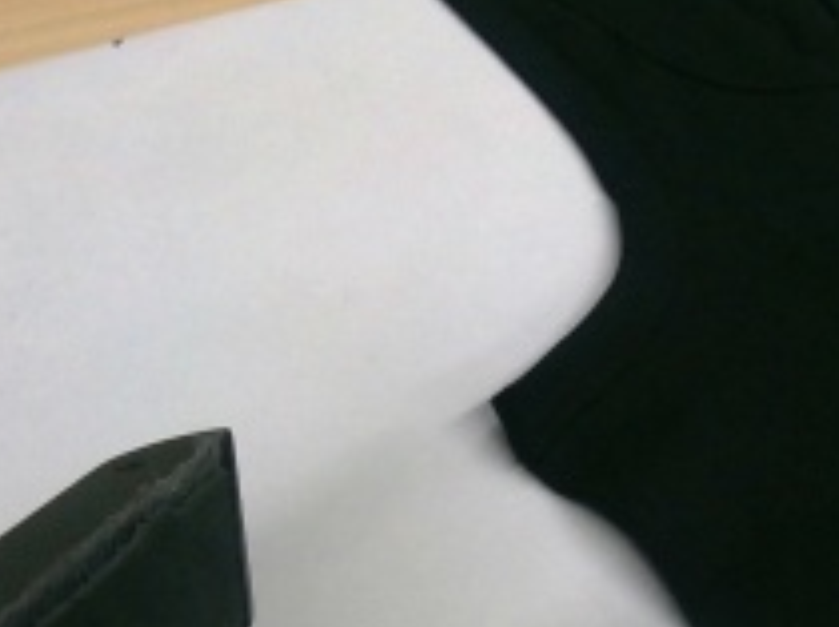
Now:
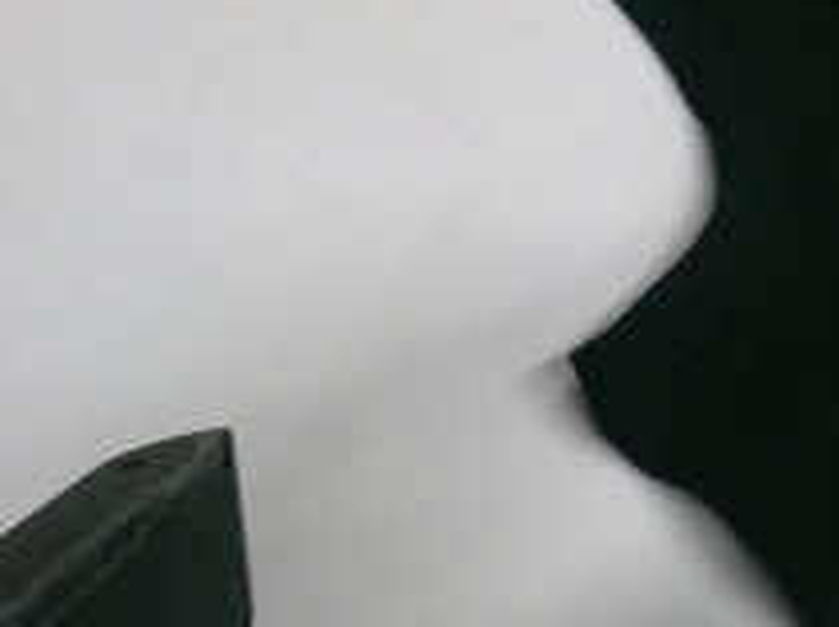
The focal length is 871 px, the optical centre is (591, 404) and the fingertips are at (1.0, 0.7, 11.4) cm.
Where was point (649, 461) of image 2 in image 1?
[557, 482]
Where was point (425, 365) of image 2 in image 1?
[375, 413]
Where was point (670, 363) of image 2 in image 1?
[575, 403]
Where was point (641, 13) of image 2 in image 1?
[565, 112]
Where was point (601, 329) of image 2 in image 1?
[517, 377]
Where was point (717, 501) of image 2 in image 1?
[611, 512]
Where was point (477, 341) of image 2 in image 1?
[417, 392]
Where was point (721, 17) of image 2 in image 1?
[632, 112]
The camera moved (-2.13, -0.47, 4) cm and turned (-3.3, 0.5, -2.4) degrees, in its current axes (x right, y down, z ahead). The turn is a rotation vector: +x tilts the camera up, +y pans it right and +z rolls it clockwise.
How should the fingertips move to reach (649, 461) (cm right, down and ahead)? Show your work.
In image 1: (557, 482)
Lens distortion: small
With the camera's turn undone = (557, 482) rotated by (3.3, -0.5, 2.4) degrees = (547, 430)
Parallax in x = 547 - 649 = -102 px
Pixels from centre = 547 - 591 = -44 px
Depth = (focal length * move right - pixels from centre * move ahead) / parallax = (871 * (-2.13) - (-44) * 4) / (-102) = (-1855.23 - (-176)) / (-102) = -1679.23 / (-102) = 16.5 cm
Right of the camera = (x - centre x) * depth / focal length = (649 - 591) * 16.5 / 871 = 1.1 cm
Down from the camera = (y - centre y) * depth / focal length = (461 - 404) * 16.5 / 871 = 1.1 cm
Offset = (right, down, depth) - fingertips = (1.1, 1.1, 16.5) - (1.0, 0.7, 11.4) = (0.1, 0.4, 5.1) cm
Would the fingertips close on that exact spot? no
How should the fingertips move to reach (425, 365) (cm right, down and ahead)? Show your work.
In image 1: (375, 413)
Lens distortion: small
With the camera's turn undone = (375, 413) rotated by (3.3, -0.5, 2.4) degrees = (367, 354)
Parallax in x = 367 - 425 = -58 px
Pixels from centre = 367 - 591 = -224 px
Depth = (focal length * move right - pixels from centre * move ahead) / parallax = (871 * (-2.13) - (-224) * 4) / (-58) = (-1855.23 - (-896)) / (-58) = -959.23 / (-58) = 16.5 cm
Right of the camera = (x - centre x) * depth / focal length = (425 - 591) * 16.5 / 871 = -3.1 cm
Down from the camera = (y - centre y) * depth / focal length = (365 - 404) * 16.5 / 871 = -0.7 cm
Offset = (right, down, depth) - fingertips = (-3.1, -0.7, 16.5) - (1.0, 0.7, 11.4) = (-4.1, -1.4, 5.1) cm
Would the fingertips close on that exact spot? no
